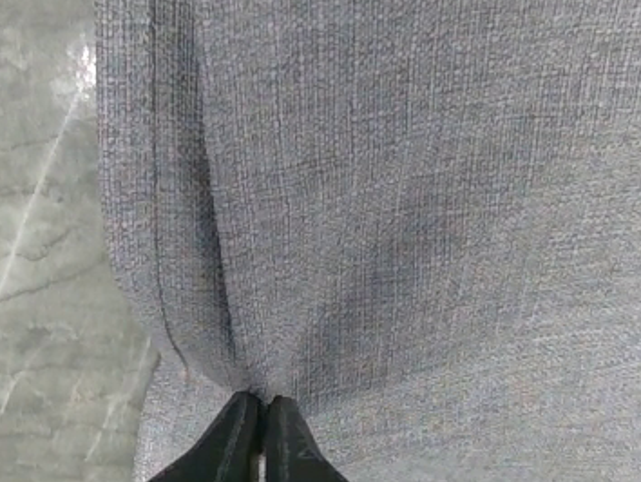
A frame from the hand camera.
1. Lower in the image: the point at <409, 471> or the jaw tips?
The point at <409, 471> is lower in the image.
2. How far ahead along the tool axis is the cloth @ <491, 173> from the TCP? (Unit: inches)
1.4in or so.
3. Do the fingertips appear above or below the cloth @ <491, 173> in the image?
The fingertips appear below the cloth @ <491, 173> in the image.
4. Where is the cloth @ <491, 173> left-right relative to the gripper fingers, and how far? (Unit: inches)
1.8in right, more or less.
